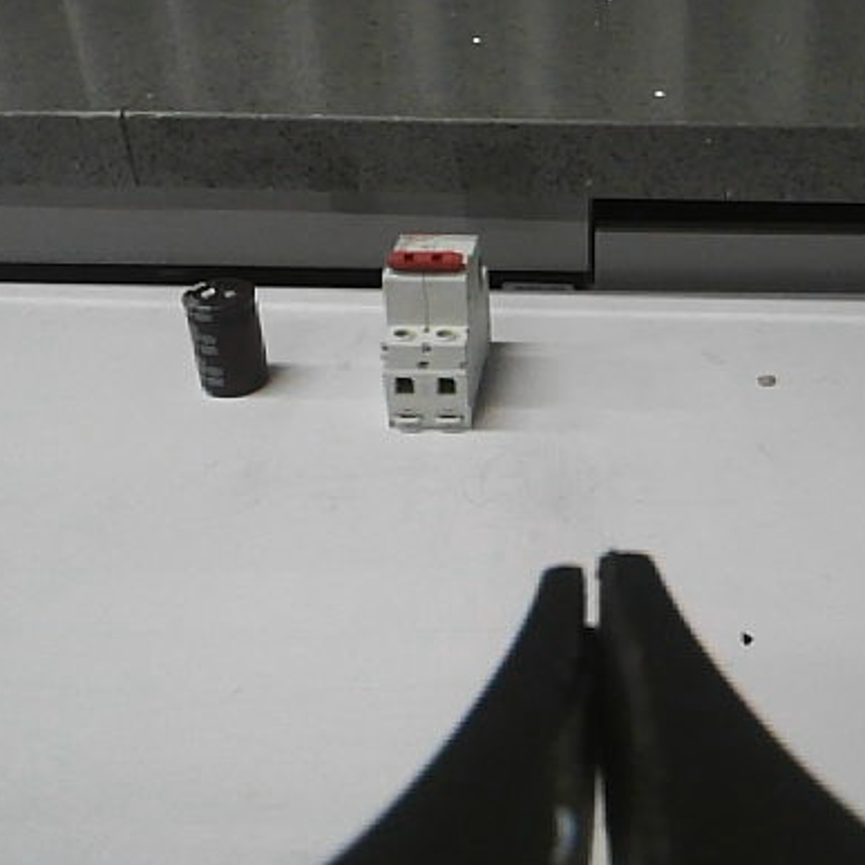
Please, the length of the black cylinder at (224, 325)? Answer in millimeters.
Estimated 52 millimeters.

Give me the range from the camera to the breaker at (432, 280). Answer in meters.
It's 0.452 meters away.

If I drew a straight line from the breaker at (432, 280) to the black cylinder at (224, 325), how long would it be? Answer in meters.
It's about 0.099 meters.

